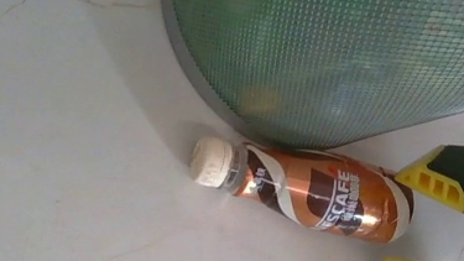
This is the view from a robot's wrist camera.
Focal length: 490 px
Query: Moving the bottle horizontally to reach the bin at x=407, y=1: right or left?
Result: Right
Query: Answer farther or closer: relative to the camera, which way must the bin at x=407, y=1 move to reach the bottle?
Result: Farther
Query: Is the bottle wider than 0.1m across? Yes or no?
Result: No
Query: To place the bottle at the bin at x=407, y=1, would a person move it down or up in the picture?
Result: Up
